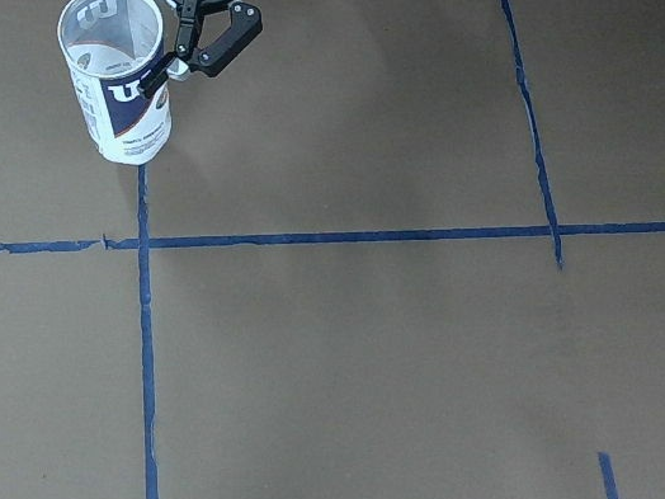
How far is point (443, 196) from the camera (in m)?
0.868
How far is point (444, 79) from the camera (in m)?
0.924
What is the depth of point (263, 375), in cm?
79.0
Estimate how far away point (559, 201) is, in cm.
87.4
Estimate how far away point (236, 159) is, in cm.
87.7
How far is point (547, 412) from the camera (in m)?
0.783
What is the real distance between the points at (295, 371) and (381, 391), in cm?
7.9
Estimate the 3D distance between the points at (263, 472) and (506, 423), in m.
0.223
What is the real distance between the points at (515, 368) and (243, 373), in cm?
25.2
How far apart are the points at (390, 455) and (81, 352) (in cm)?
28.6
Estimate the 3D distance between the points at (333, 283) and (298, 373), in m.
0.092
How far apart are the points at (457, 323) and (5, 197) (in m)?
0.444
